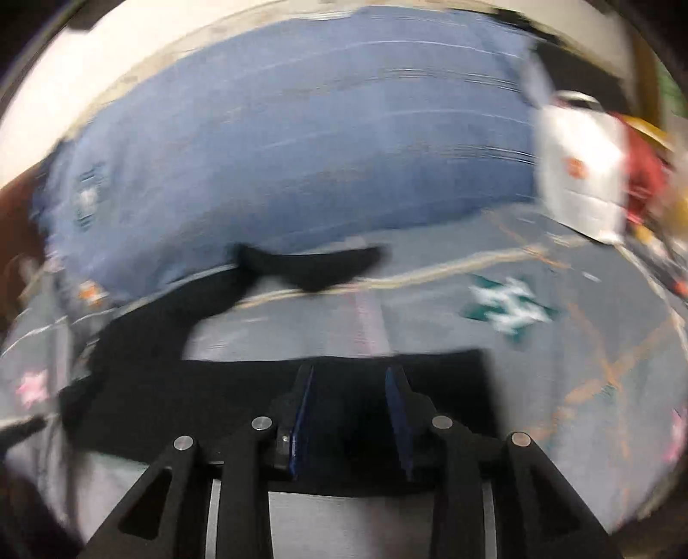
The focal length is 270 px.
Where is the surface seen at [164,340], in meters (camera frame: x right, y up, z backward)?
(-0.260, -0.053, -0.314)

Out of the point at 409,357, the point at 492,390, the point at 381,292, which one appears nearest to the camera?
the point at 492,390

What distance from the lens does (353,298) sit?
303 millimetres

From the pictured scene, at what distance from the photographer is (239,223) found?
40.0cm

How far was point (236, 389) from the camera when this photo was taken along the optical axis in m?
0.236

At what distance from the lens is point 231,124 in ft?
1.066

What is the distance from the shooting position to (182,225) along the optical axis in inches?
15.25

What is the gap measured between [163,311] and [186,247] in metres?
0.125

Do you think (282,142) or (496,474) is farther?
(282,142)

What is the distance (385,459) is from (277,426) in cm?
12.5

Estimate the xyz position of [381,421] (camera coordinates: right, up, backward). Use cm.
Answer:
(2.7, -9.0, -18.9)

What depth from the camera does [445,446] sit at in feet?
0.216

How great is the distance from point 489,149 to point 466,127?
0.179ft

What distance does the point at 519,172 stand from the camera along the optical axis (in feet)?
1.183

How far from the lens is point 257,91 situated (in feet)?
0.997

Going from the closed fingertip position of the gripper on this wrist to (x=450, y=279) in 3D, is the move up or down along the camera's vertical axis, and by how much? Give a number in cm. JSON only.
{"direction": "up", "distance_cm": 6.5}

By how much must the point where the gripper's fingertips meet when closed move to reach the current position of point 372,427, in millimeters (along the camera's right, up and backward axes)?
(19, -57, -57)

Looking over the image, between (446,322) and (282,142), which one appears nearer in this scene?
(446,322)

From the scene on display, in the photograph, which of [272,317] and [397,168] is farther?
[397,168]

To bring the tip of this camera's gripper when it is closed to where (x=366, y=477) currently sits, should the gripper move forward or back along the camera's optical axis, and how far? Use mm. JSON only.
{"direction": "forward", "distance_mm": 30}

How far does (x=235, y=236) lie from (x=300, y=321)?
22.3cm

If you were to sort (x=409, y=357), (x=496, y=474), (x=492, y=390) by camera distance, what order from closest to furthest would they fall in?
1. (x=496, y=474)
2. (x=492, y=390)
3. (x=409, y=357)

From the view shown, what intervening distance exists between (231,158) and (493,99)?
18.05 inches

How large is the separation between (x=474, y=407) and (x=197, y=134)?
1.731 ft

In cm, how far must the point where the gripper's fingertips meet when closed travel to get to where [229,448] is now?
7.4

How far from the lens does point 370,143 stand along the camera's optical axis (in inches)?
13.72

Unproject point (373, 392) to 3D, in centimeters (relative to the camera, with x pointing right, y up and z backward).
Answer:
(2.3, -7.3, -21.0)
